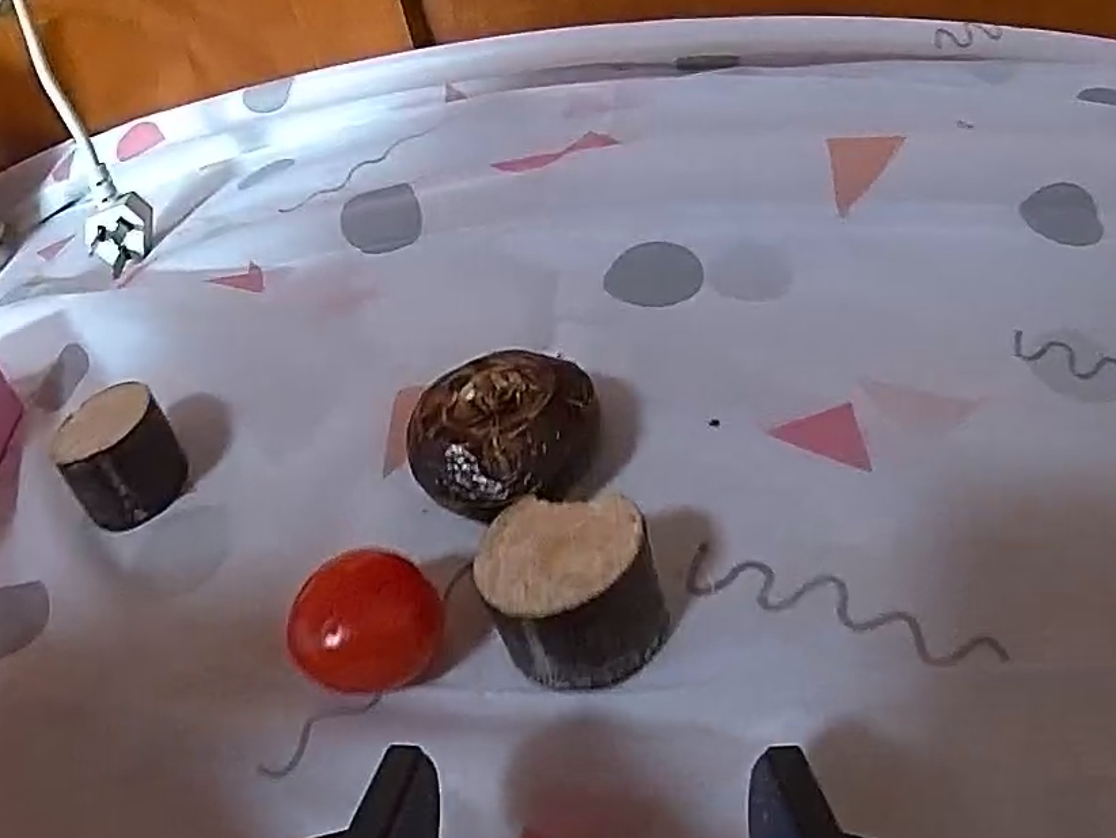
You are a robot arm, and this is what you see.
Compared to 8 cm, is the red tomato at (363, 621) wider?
no
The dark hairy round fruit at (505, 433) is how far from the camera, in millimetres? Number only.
179
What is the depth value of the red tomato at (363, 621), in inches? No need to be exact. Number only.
6
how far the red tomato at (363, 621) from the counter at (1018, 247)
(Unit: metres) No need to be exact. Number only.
0.22
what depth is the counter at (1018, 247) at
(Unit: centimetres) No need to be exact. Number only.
23
